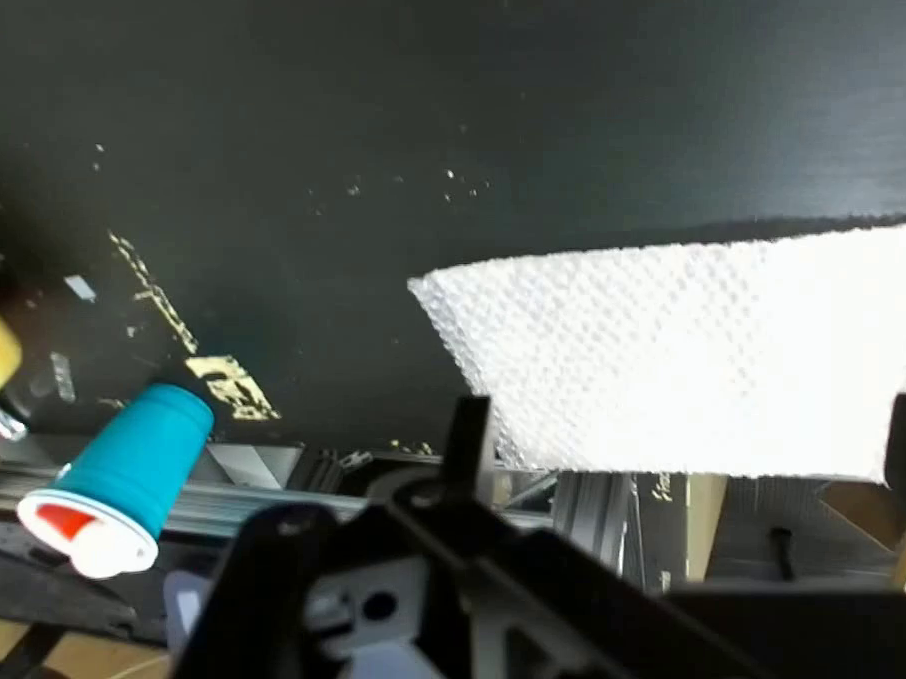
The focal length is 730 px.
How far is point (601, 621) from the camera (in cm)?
7.9
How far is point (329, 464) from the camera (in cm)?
64.7
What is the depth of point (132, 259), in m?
0.515
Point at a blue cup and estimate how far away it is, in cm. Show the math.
Location: (132, 469)
Endpoints: (93, 440), (165, 522)
Apparent span = √((165 − 93)² + (522 − 440)²) = 109 px
Actual span ≈ 8.6 cm
Depth = focal length × actual span / apparent span = 730 × 8.6 / 109 = 57.6 cm
